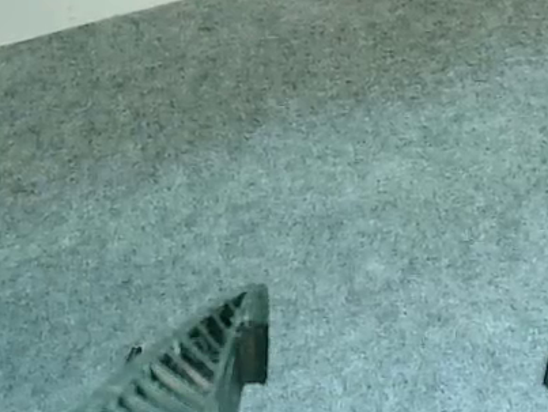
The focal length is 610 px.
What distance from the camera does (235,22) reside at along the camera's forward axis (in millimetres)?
383

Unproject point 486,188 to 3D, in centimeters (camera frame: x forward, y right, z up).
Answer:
(33.4, 11.8, 1.0)

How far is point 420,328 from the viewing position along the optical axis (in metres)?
0.305

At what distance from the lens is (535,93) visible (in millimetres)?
357

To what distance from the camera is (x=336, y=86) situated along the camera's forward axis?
0.363 meters

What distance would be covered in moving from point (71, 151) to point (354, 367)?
0.635 ft

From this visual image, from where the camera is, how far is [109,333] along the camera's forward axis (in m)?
0.310

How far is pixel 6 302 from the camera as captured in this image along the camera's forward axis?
31.8 centimetres

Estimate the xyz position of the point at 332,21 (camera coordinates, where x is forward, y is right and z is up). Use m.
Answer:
(0.382, 0.037, 0.117)

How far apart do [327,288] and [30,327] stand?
14.6cm

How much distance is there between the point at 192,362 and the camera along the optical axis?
0.110 metres

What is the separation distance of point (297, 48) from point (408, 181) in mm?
110

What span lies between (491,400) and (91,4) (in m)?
0.315

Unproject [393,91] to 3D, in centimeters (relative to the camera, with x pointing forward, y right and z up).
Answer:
(36.0, 7.1, 6.8)

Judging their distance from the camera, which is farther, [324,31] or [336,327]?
[324,31]

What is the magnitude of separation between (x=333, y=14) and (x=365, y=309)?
18.9cm

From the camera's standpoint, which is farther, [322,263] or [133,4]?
[133,4]

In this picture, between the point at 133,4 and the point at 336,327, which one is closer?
the point at 336,327

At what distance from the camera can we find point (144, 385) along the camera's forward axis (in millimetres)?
103

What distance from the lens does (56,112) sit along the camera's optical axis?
36.1 centimetres

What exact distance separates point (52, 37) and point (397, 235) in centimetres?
24.0
